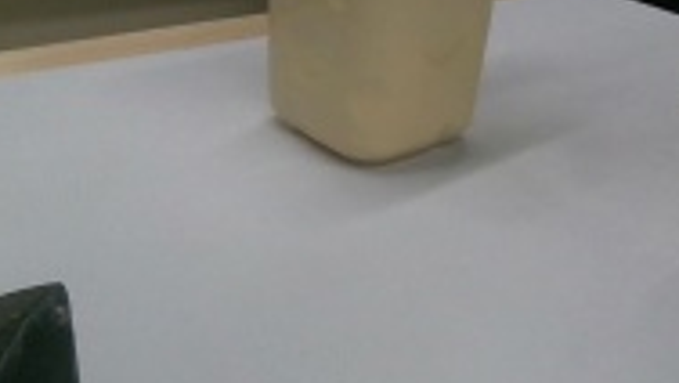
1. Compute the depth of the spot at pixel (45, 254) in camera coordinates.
Relative to the camera, the spot at pixel (45, 254) sits at a depth of 281 millimetres.
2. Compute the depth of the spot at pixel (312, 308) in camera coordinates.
Relative to the camera, the spot at pixel (312, 308) sits at a depth of 263 millimetres.
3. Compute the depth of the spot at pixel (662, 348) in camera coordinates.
Relative to the camera, the spot at pixel (662, 348) sits at a depth of 258 millimetres.
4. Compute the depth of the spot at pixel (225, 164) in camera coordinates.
Relative to the camera, the spot at pixel (225, 164) sits at a depth of 352 millimetres.
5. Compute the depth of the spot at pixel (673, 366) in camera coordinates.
Relative to the camera, the spot at pixel (673, 366) sits at a depth of 249 millimetres.
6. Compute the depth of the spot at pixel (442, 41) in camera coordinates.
Relative to the camera, the spot at pixel (442, 41) sits at a depth of 343 millimetres.
